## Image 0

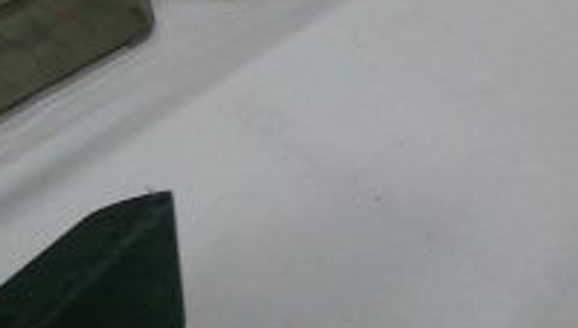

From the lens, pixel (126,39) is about 0.214 m away.
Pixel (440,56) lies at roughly 0.214 m from the camera.
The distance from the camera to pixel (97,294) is 0.076 m.
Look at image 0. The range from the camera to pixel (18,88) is 0.194 m.
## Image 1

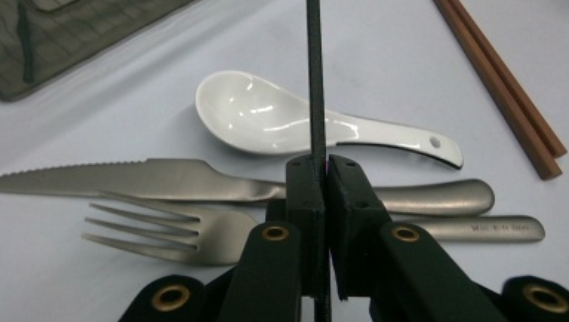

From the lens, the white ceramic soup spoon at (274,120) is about 0.156 m away.
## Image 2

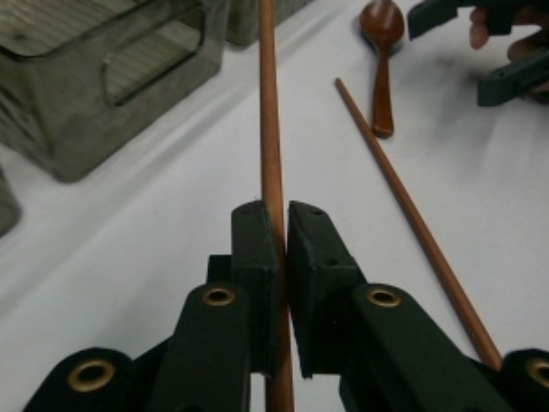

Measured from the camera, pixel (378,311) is 0.066 m away.
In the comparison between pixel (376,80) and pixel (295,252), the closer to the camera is pixel (295,252).
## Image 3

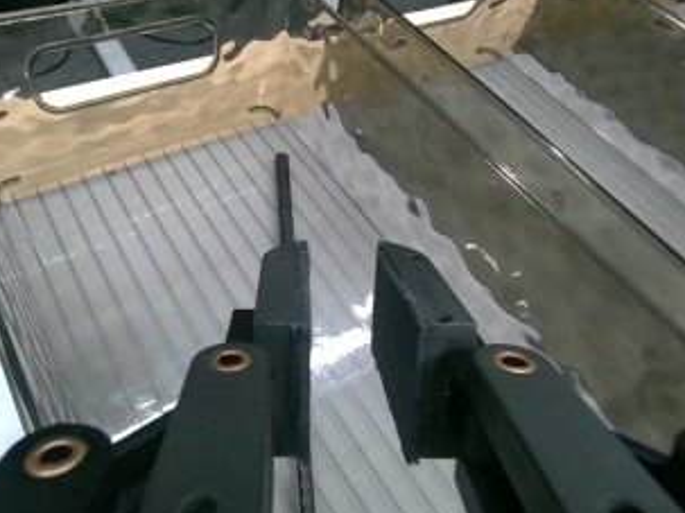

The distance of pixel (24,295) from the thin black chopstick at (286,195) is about 0.120 m.
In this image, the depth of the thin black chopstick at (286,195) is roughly 0.238 m.
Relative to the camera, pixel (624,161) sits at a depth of 0.312 m.
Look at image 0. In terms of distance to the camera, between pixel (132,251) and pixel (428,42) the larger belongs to pixel (428,42).
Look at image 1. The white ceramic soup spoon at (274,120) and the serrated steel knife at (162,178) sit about 0.058 m from each other.
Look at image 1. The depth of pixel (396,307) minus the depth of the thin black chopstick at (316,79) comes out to -0.052 m.
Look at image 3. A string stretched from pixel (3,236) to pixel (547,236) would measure 0.207 m.
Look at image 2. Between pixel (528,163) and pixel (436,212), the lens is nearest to pixel (436,212).
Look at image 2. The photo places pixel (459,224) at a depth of 0.247 m.
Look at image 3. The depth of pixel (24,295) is 0.171 m.
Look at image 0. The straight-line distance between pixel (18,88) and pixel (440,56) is 0.130 m.
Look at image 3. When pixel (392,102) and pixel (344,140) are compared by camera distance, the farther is pixel (344,140).
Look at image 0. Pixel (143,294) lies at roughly 0.086 m from the camera.
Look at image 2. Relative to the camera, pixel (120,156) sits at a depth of 0.223 m.
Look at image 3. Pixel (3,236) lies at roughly 0.189 m from the camera.
